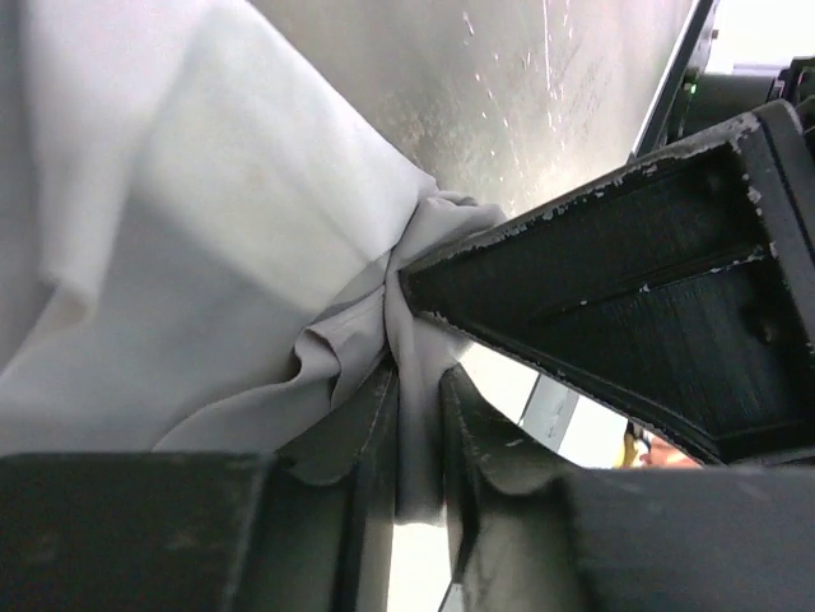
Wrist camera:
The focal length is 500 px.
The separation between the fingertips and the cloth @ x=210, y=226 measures 78 millimetres.
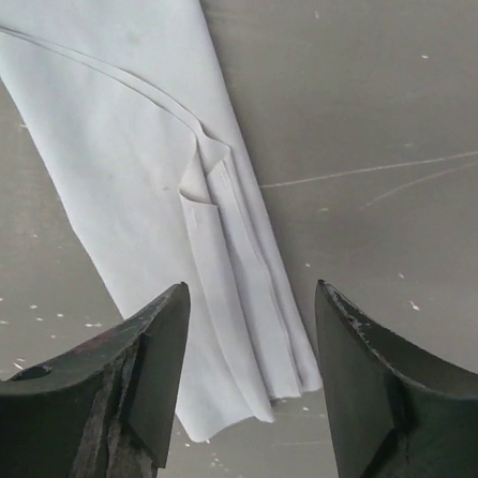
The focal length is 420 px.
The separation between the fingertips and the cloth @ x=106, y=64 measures 108 millimetres.
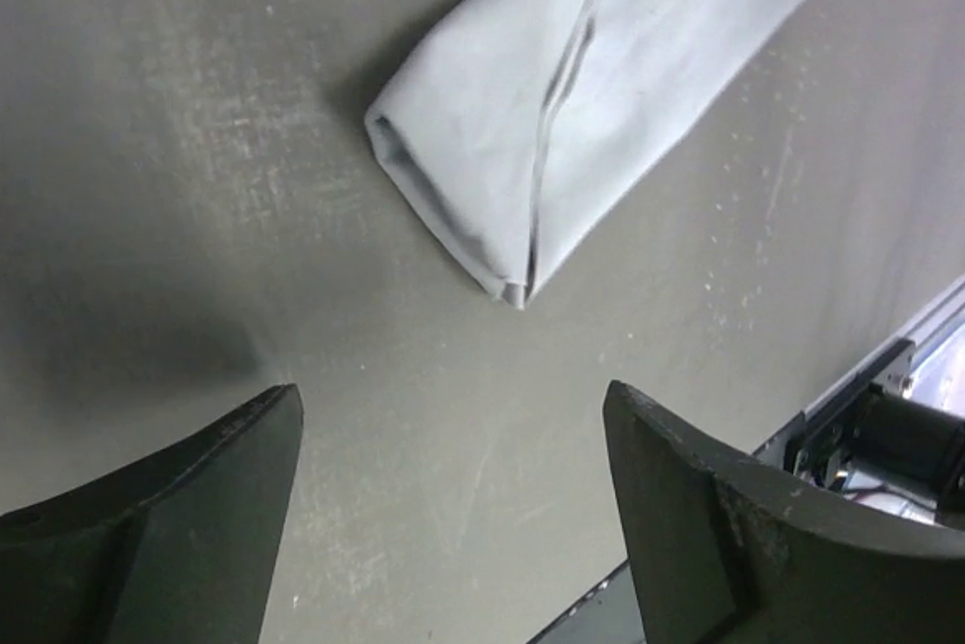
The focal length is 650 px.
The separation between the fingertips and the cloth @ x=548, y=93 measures 91 millimetres.
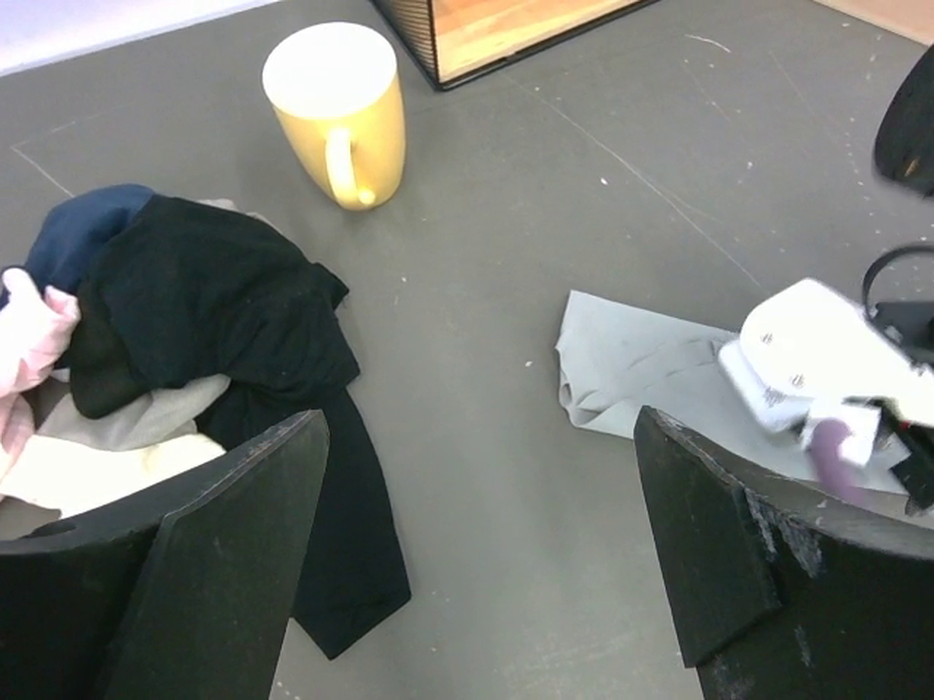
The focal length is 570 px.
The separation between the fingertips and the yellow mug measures 274 millimetres.
